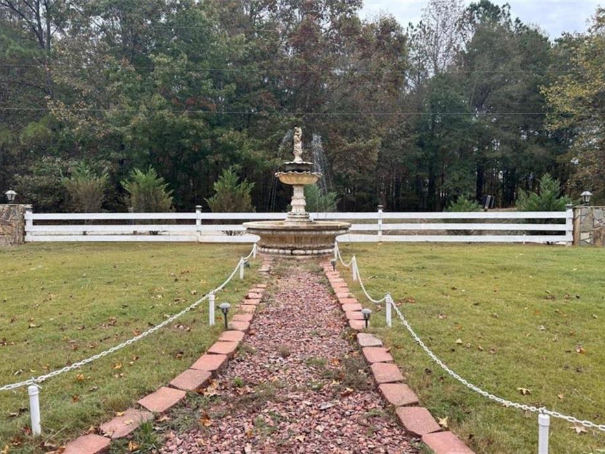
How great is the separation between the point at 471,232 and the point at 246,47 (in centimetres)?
1328

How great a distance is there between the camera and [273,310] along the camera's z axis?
15.6ft

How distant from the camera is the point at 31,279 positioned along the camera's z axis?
20.5ft

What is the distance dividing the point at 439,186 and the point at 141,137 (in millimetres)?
18891

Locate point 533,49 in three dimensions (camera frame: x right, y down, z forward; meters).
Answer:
(14.31, -10.99, 24.84)

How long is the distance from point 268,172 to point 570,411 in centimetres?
1963

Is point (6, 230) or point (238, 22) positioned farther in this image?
point (238, 22)

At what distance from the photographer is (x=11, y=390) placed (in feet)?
9.28

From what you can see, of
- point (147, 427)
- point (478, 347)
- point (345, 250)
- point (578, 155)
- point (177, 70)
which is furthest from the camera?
point (578, 155)

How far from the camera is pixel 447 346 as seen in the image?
350 centimetres

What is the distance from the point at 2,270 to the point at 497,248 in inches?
417

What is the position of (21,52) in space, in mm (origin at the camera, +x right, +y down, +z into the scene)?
(-12429, -7691, 17982)

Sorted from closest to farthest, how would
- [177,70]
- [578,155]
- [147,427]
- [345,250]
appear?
[147,427]
[345,250]
[177,70]
[578,155]

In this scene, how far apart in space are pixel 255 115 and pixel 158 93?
467 centimetres

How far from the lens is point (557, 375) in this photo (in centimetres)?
299

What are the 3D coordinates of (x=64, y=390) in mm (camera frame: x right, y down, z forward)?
(-1625, 1118, 2776)

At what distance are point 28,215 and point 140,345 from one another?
9725mm

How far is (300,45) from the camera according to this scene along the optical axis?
65.7 feet

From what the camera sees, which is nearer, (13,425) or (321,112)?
(13,425)

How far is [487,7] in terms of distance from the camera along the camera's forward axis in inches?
1077

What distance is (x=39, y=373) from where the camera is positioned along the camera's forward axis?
10.1ft

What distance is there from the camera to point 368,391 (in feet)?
9.40

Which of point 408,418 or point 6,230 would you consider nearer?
point 408,418
